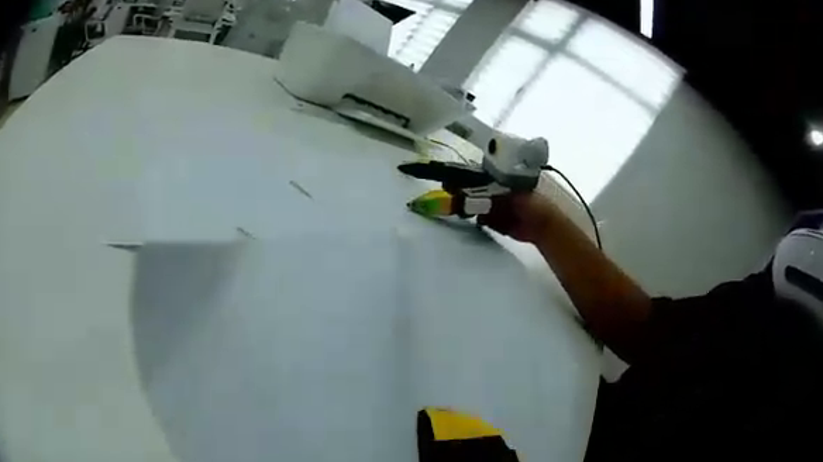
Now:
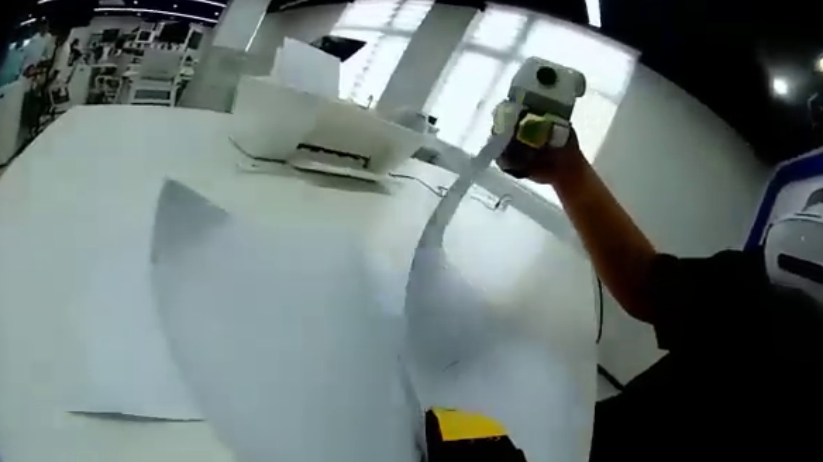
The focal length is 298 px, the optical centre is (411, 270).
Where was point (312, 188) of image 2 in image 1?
[354, 136]
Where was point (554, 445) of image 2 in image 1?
[557, 411]
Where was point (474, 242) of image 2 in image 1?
hidden
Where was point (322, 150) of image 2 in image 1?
[366, 103]
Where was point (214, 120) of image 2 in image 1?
[260, 61]
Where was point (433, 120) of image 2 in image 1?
[471, 97]
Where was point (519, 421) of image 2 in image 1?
[528, 380]
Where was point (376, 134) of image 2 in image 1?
[420, 97]
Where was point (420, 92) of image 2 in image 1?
[462, 68]
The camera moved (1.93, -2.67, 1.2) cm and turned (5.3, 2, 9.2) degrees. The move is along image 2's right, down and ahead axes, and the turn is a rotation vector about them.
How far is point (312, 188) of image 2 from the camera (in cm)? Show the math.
Match in image 1: (354, 136)
Lens distortion: too large to triangulate
Depth by eye ~ 45.7 cm
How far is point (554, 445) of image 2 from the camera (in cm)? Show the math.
Match in image 1: (557, 411)
Lens distortion: too large to triangulate
Depth by eye ~ 19.9 cm
